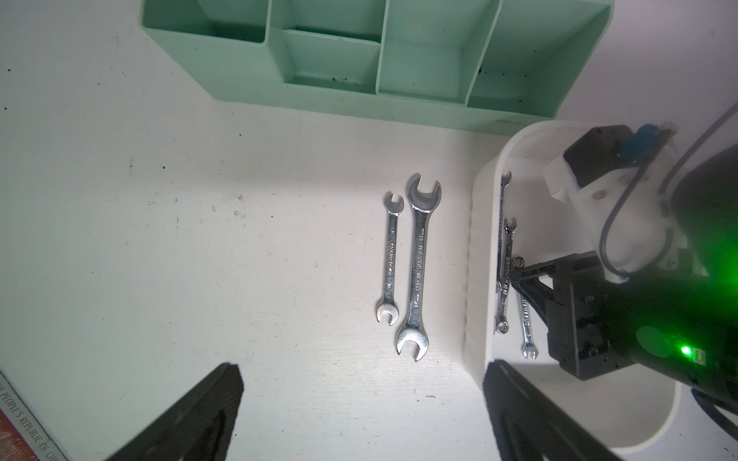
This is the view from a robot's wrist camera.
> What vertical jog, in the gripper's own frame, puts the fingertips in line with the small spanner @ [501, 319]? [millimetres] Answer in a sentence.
Go 111 mm down.
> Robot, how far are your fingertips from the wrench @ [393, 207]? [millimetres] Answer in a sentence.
It's 183 mm.
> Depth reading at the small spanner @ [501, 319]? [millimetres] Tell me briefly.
Depth: 265 mm.
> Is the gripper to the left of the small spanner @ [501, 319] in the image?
yes
